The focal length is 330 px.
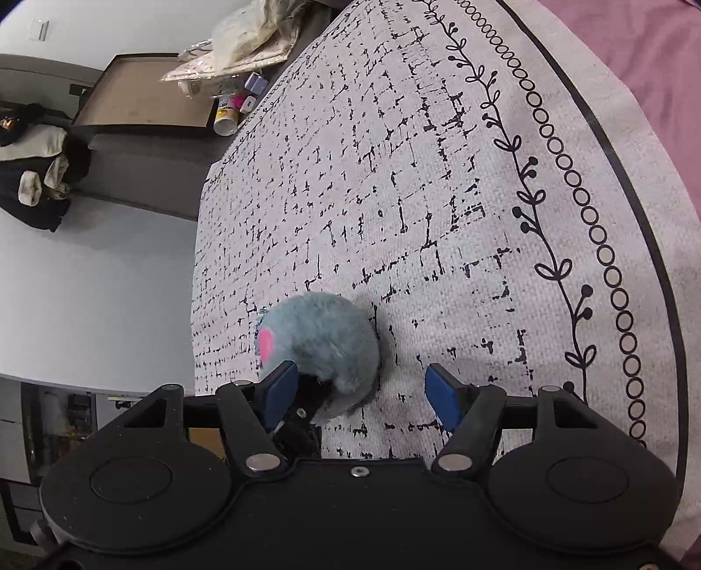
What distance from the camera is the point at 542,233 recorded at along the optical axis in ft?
0.494

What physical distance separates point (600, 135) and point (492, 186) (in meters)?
0.075

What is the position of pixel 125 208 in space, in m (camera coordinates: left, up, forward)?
(1.211, 0.422, 1.336)

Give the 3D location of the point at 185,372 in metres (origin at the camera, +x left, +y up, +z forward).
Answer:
(0.829, -0.391, 1.361)

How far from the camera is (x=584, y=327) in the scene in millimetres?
132

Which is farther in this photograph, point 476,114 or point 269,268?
point 269,268

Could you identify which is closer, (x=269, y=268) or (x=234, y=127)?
(x=269, y=268)

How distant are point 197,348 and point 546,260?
582mm

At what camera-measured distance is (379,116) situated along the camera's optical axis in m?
0.252

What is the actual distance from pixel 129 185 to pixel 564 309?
5.621 ft

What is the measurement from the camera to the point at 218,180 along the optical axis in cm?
58.5

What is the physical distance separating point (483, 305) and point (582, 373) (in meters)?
0.066

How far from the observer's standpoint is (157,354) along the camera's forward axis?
1.289 m

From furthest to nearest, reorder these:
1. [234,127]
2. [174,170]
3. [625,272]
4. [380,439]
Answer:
[174,170] > [234,127] > [380,439] > [625,272]

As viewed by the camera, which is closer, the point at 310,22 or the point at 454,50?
the point at 454,50

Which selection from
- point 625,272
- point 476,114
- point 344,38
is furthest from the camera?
point 344,38

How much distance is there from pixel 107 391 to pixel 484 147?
1622 mm

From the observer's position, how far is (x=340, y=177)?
28.8 cm

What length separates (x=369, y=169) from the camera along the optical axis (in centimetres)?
25.6

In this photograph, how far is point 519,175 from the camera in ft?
0.523

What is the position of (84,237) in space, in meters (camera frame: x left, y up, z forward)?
(1.322, 0.251, 1.140)

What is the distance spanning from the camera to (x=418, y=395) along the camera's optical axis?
18.9 centimetres

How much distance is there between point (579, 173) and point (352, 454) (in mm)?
243
